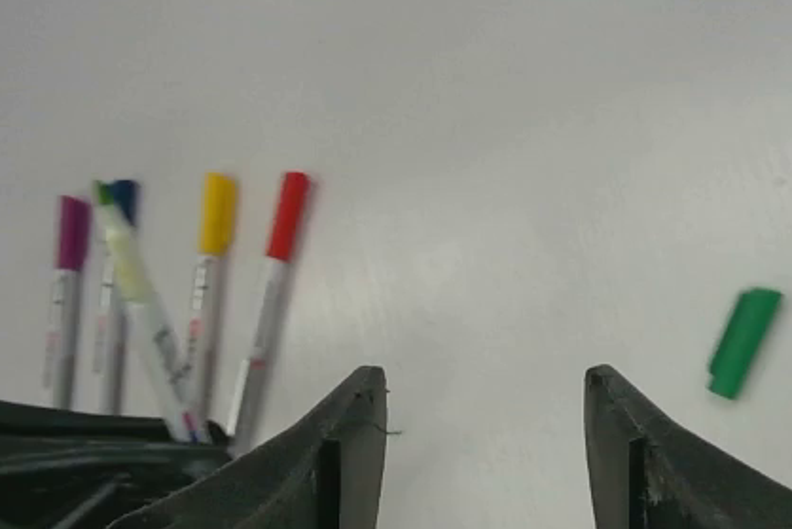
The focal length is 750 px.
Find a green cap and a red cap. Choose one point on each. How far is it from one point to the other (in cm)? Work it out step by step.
Green cap: pixel (756, 304), depth ≈ 26.1 cm
Red cap: pixel (294, 194), depth ≈ 34.5 cm
Offset across the image ≈ 19.2 cm
Depth offset = 34.5 − 26.1 = 8.4 cm
Straight-line distance = √(offset across the image² + depth offset²) = √(19.2² + 8.4²) = 21.0 cm
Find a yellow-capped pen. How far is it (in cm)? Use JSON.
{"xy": [218, 188], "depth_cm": 36.3}
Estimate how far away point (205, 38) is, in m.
0.40
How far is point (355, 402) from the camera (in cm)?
11.9
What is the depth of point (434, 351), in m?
0.32
